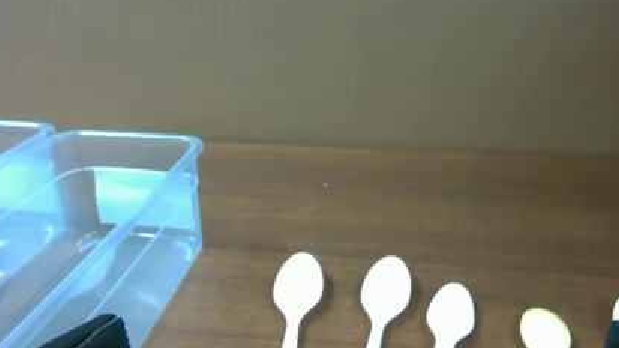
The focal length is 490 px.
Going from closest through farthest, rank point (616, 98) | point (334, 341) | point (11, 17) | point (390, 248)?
point (334, 341) → point (390, 248) → point (616, 98) → point (11, 17)

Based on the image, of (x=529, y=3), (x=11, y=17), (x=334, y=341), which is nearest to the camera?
(x=334, y=341)

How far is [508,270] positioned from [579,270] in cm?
6.0

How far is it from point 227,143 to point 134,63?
149 mm

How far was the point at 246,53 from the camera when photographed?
23.65 inches

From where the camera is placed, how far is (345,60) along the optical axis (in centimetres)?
58.7

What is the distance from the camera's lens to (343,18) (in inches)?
22.19

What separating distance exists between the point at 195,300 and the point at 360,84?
33.3 cm

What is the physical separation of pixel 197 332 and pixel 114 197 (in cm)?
16.3

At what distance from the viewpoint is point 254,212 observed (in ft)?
1.633

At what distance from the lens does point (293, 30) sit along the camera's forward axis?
1.902 feet

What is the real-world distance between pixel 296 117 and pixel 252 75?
0.075 m

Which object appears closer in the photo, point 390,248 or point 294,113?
point 390,248

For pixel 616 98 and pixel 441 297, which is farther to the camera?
pixel 616 98

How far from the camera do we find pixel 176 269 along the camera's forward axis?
396 mm

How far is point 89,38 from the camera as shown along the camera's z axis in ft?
2.038

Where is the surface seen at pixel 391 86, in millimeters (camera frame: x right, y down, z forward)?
(103, -109, 594)

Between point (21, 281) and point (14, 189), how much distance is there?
0.074 meters

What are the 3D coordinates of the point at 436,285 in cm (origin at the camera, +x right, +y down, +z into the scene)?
(10.3, 9.0, 38.6)

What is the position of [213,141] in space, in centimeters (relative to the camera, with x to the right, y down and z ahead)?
(-12.4, -4.3, 66.2)

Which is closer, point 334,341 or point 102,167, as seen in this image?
point 334,341

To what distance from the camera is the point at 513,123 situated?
1.946 feet

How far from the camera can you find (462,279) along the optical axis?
1.278ft
